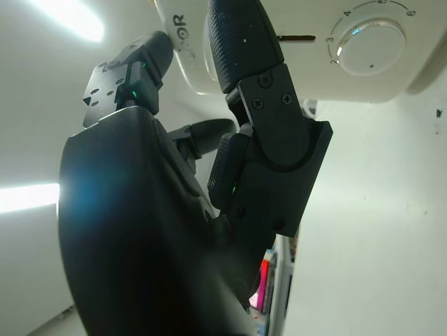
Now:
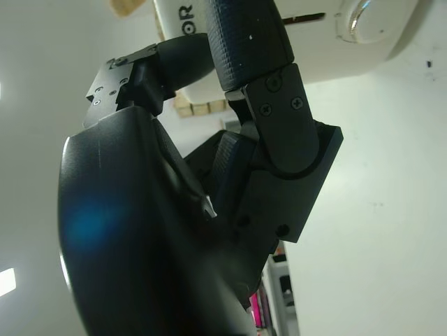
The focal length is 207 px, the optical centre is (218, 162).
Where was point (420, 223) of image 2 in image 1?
[380, 275]
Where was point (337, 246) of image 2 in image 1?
[327, 265]
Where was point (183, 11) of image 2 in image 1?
[176, 19]
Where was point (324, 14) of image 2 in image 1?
[314, 37]
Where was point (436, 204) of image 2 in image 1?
[396, 263]
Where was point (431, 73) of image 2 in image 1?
[437, 124]
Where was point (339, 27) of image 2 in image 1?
[331, 52]
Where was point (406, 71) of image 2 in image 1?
[420, 113]
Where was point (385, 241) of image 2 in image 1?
[355, 278]
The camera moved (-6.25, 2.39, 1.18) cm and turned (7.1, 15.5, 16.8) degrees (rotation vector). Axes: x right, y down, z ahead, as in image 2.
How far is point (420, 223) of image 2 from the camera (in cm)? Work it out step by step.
Match in image 1: (380, 275)
Lens distortion: small
Corrected for the turn = (380, 275) rotated by (-7.1, -15.5, -16.8) degrees = (335, 248)
Parallax in x = 335 − 420 = -85 px
Pixels from centre = 335 − 218 = 117 px
Depth = (focal length × move right − pixels from centre × move ahead) ÷ parallax = (207 × (-6.25) − 117 × 1.18) ÷ (-85) = (-1293.75 − 138.06) ÷ (-85) = -1431.81 ÷ (-85) = 16.8 cm
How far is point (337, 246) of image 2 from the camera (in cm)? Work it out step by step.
Match in image 1: (327, 265)
Lens distortion: small
Corrected for the turn = (327, 265) rotated by (-7.1, -15.5, -16.8) degrees = (294, 258)
Parallax in x = 294 − 337 = -43 px
Pixels from centre = 294 − 218 = 76 px
Depth = (focal length × move right − pixels from centre × move ahead) ÷ parallax = (207 × (-6.25) − 76 × 1.18) ÷ (-43) = (-1293.75 − 89.68) ÷ (-43) = -1383.43 ÷ (-43) = 32.2 cm
